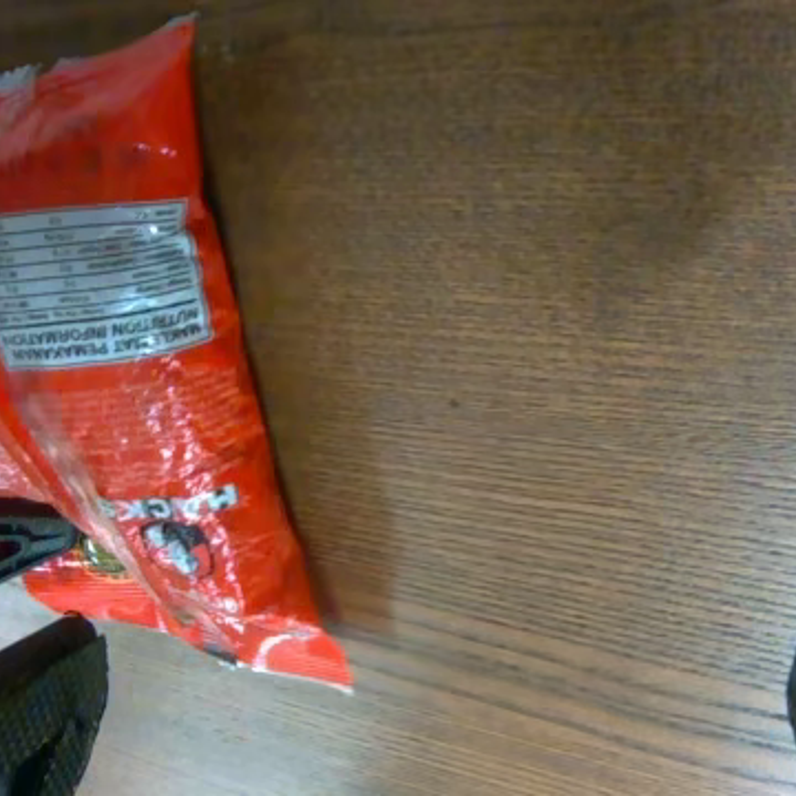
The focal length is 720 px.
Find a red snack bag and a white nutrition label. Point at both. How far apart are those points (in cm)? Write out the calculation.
Red snack bag: at (21, 222), depth ≈ 14.7 cm
White nutrition label: at (85, 273), depth ≈ 15.0 cm
Offset across the image ≈ 1.5 cm
Depth offset = 15.0 − 14.7 = 0.3 cm
Distance = √(offset across the image² + depth offset²) = √(1.5² + 0.3²) = 1.5 cm
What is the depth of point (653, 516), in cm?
15.5
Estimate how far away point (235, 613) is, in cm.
18.3
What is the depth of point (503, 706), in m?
0.192
